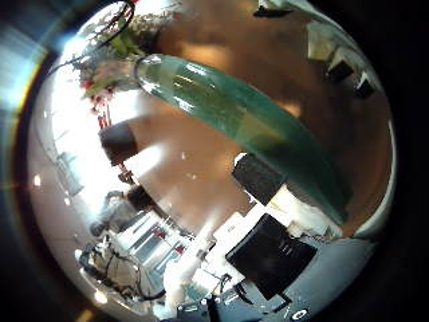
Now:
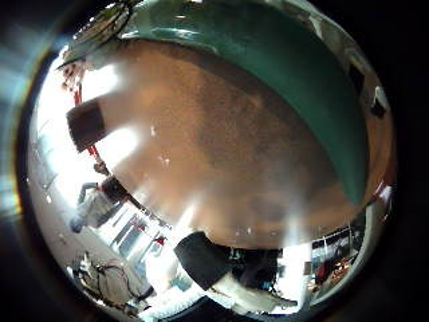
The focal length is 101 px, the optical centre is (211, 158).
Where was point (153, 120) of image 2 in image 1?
[182, 145]
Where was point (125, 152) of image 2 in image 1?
[155, 167]
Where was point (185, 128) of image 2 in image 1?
[208, 153]
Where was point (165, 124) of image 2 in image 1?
[192, 148]
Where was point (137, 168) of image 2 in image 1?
[166, 181]
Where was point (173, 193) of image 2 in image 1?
[197, 204]
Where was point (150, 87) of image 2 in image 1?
[178, 120]
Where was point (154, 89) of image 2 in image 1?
[182, 121]
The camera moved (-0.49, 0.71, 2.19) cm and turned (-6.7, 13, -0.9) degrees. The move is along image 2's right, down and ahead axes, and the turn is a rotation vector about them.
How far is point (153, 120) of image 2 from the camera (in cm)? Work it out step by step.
In image 1: (182, 145)
Lens distortion: too large to triangulate
Estimated depth ≈ 9.1 cm
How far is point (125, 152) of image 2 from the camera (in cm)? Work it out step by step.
In image 1: (155, 167)
Lens distortion: too large to triangulate
Estimated depth ≈ 16.2 cm
